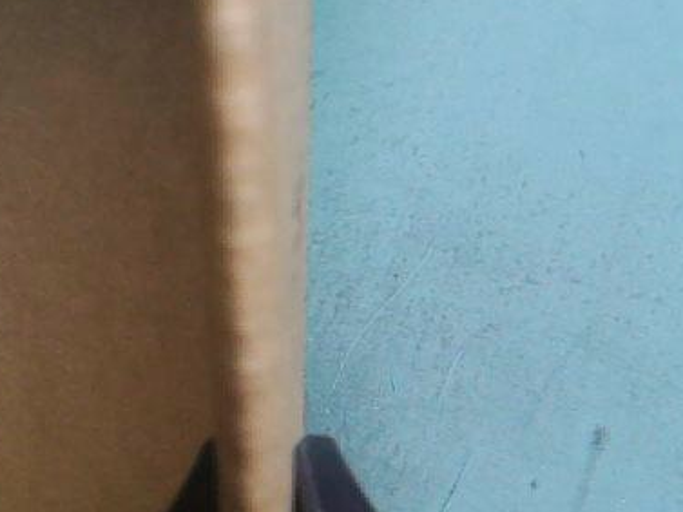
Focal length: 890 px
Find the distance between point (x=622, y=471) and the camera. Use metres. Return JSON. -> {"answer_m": 0.421}
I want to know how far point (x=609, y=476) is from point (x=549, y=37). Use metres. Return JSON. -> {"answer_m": 0.234}
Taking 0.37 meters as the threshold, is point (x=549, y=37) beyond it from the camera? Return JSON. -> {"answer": true}
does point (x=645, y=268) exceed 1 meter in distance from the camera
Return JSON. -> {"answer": false}
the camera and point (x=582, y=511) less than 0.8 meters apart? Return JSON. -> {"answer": true}
